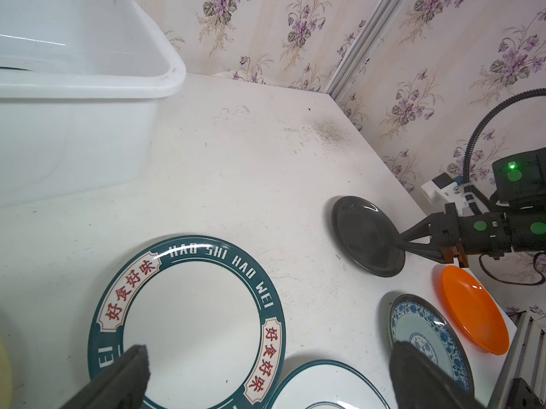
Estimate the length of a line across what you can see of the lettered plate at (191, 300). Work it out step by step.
Actual size ≈ 17.7 cm
Opposite edges: (89, 337), (285, 337)
Apparent size = 285 − 89 = 196 px
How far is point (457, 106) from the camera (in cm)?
60.0
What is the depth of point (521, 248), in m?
0.338
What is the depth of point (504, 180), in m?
0.331
